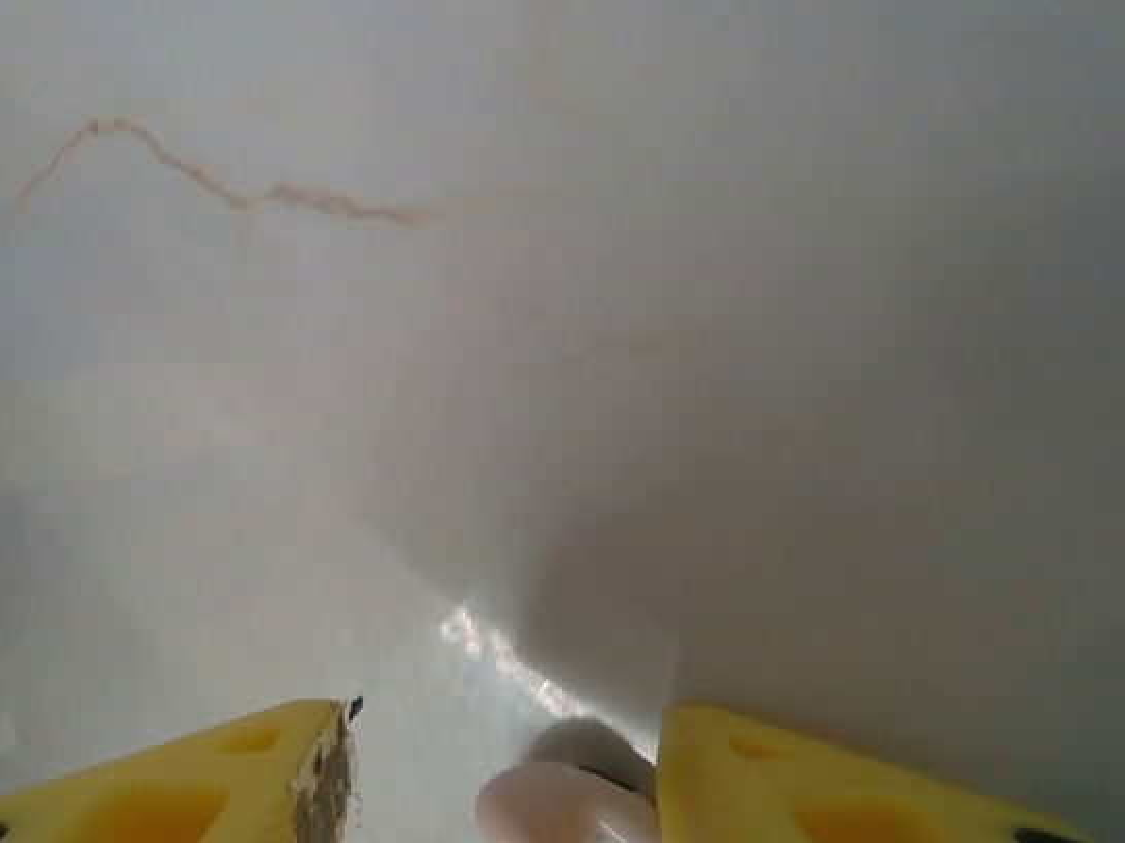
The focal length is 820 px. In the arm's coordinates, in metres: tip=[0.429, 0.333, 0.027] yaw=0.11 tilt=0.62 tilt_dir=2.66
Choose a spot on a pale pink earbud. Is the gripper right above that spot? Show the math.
Pale pink earbud: at (544, 810)
Going straight down, the gripper lands at: (543, 706)
Offset right in the picture ≈ 0.004 m
Offset up in the picture ≈ -0.009 m
Picture right, in the arm's axes = (cos(yaw), sin(yaw)) = (cos(0.11), sin(0.11)) = (0.994, 0.110)
Picture up, in the arm's axes = (-sin(yaw), cos(yaw)) = (-0.110, 0.994)
Move = offset right × picture right + offset up × picture up = 0.004 × (0.994, 0.110) + (-0.009) × (-0.110, 0.994) = (0.005, -0.009) m
Target = tip + move = (0.429, 0.333) + (0.005, -0.009) = (0.434, 0.324) m
Length of the move = √(0.005² + (-0.009)²) = 0.010 m
Lined up (within 0.02 m)? 0.010 < 0.02, so yes
